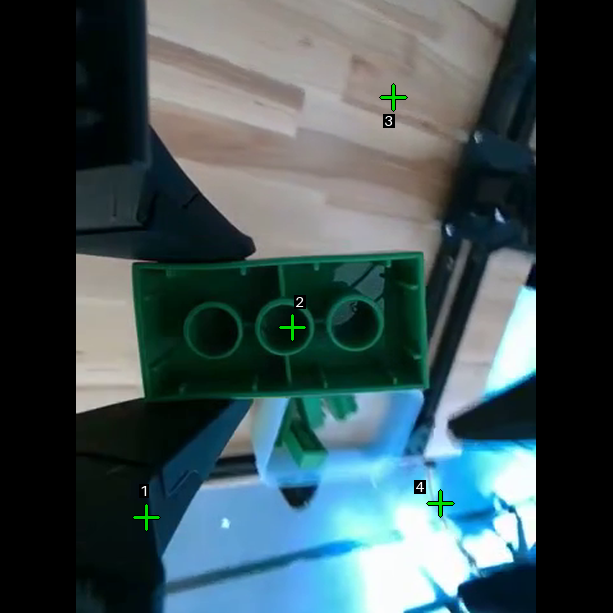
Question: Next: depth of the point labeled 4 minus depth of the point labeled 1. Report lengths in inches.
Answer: Approx. 94.2 in

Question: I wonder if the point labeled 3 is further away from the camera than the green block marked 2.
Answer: Yes

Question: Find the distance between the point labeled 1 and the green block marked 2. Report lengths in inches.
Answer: Approx. 2.3 in

